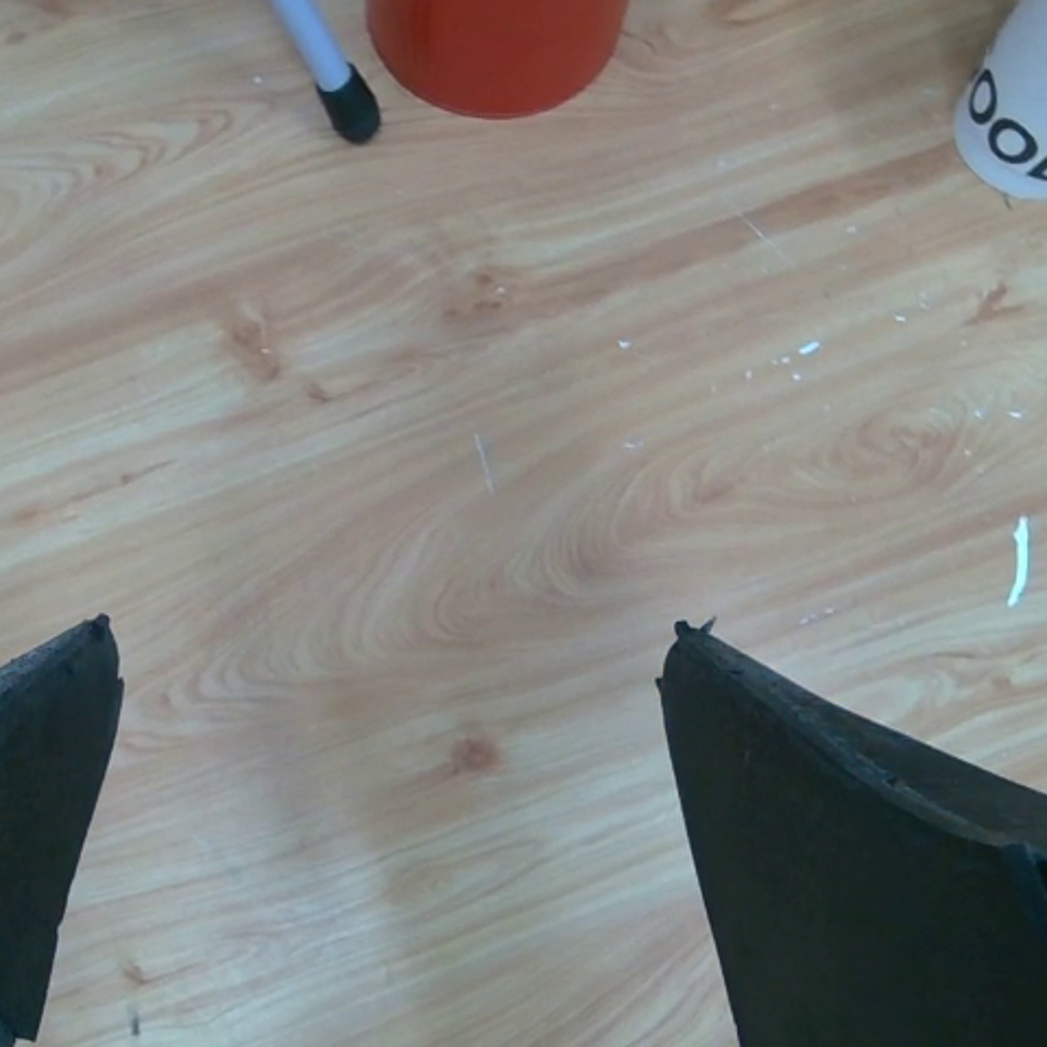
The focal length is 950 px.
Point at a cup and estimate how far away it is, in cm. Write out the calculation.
Location: (494, 55)
Endpoints: (380, 58), (609, 58)
Size in the image = 609 − 380 = 229 px
Physical size ≈ 9.1 cm
Distance = focal length × physical size / size in the image = 950 × 9.1 / 229 = 37.8 cm
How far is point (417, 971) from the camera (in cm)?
30.6
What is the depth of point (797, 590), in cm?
33.4
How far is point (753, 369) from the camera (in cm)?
35.4
